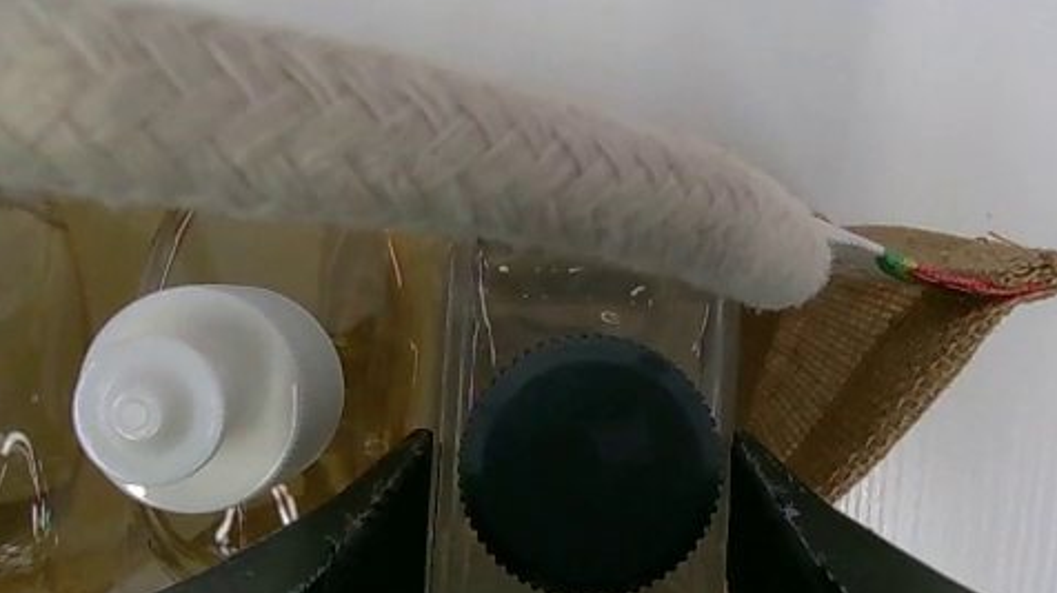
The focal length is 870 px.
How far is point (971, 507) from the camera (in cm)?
29.7
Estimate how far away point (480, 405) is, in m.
0.115
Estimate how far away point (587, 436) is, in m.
0.115
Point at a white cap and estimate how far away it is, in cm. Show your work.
Pixel: (209, 396)
Edge pixels: (74, 399), (343, 399)
Span in pixels = 343 − 74 = 269 px
Real span ≈ 3.5 cm
Depth = focal length × real span ÷ span in pixels = 870 × 3.5 ÷ 269 = 11.3 cm
